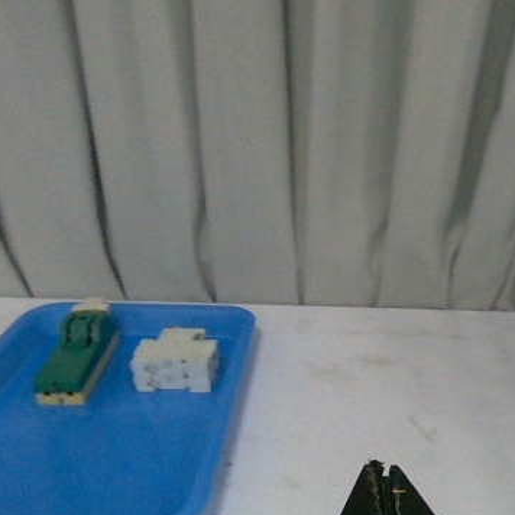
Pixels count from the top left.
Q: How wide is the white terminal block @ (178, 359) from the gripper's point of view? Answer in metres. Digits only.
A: 0.082
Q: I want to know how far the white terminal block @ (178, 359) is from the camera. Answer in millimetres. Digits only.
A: 558
